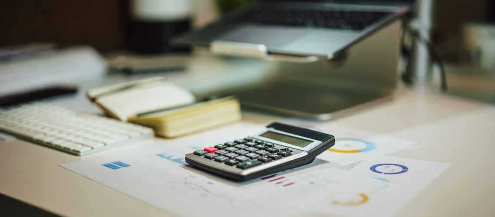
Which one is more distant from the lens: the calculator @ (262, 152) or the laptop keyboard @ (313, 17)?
the laptop keyboard
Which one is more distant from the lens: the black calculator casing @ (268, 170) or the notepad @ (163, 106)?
the notepad
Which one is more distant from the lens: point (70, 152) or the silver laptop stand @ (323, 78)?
the silver laptop stand @ (323, 78)
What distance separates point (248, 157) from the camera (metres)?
around 0.710 m
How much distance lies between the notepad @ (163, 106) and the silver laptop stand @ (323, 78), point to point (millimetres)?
around 295 mm
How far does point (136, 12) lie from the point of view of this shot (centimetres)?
around 134.8 cm
